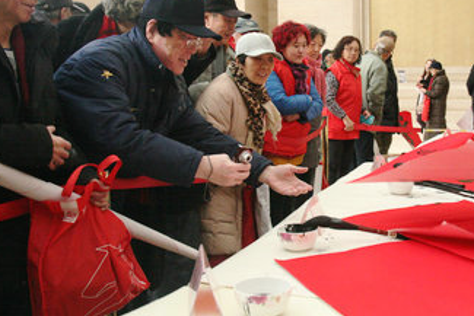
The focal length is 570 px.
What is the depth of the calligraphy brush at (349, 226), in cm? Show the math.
Opposite edges: (284, 229), (399, 234)
Real span across the line of sight: about 36.2 cm
Span in pixels = sqrt((399 - 284)^2 + (234 - 229)^2) = 115 px
Depth = focal length * real span / span in pixels = 570 * 36.2 / 115 = 179.4 cm
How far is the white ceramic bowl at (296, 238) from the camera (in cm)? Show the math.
Opposite edges: (278, 234), (317, 239)
Real span across the line of sight: about 11.7 cm
Span in pixels = sqrt((317 - 278)^2 + (239 - 234)^2) = 39 px
Depth = focal length * real span / span in pixels = 570 * 11.7 / 39 = 171.0 cm
